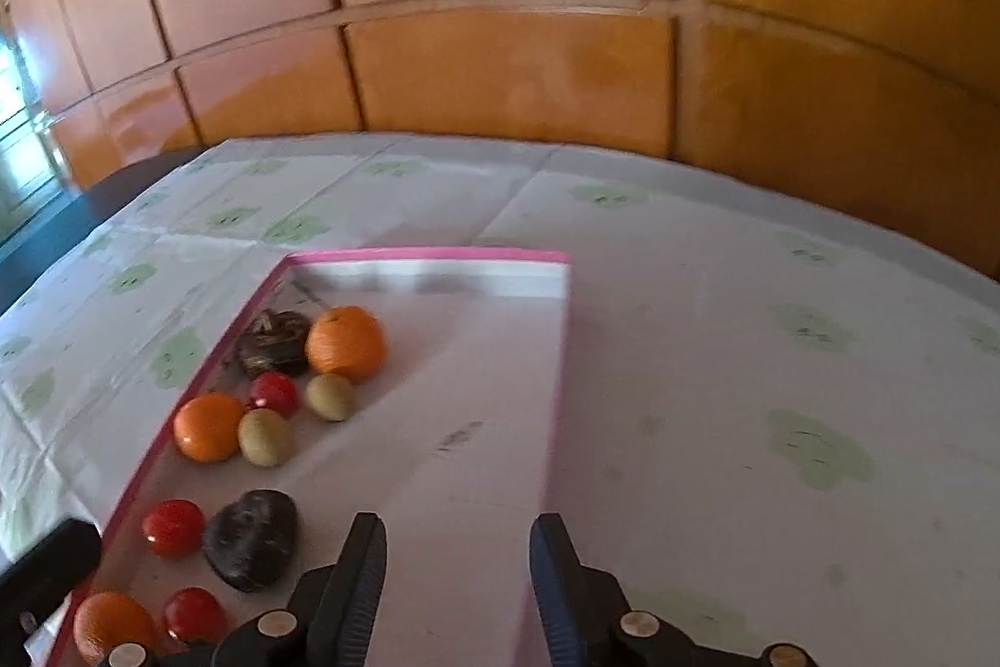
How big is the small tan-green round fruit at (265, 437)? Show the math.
Actual size ≈ 2.8 cm
Edges: (259, 408), (271, 467)
Apparent size = sqrt((271 - 259)^2 + (467 - 408)^2) = 60 px
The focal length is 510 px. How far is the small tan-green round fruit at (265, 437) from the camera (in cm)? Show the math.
Distance from the camera = focal length * actual size / apparent size = 510 * 2.8 / 60 = 23.8 cm
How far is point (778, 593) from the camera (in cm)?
16.6
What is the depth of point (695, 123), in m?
0.39
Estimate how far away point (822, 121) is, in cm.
31.3
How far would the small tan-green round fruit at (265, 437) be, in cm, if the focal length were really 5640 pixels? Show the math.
Distance from the camera = focal length * actual size / apparent size = 5640 * 2.8 / 60 = 263.2 cm
